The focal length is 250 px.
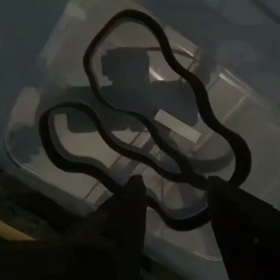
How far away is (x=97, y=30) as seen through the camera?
0.576 feet

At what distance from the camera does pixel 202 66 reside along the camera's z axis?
0.188 m

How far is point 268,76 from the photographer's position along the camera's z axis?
19.3cm

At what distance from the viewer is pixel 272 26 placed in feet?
0.598

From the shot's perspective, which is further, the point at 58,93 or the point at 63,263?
the point at 58,93

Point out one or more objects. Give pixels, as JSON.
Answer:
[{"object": "black band", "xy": [88, 66]}]

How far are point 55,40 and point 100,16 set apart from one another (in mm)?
35

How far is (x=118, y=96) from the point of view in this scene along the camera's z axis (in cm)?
19.0

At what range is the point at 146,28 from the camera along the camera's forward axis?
0.177 meters

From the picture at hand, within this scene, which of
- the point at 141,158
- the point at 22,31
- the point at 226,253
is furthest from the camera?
the point at 141,158

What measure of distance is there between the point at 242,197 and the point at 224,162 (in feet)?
0.454

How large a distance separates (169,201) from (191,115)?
76 mm

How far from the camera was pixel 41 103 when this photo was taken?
189 mm

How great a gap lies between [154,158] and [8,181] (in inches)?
4.52

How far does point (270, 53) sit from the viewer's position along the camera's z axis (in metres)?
0.188

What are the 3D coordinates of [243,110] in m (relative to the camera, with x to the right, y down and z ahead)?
(0.083, -0.024, 0.199)

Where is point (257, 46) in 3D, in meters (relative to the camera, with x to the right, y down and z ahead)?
(0.090, -0.071, 0.186)

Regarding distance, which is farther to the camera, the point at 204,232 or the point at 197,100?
the point at 204,232
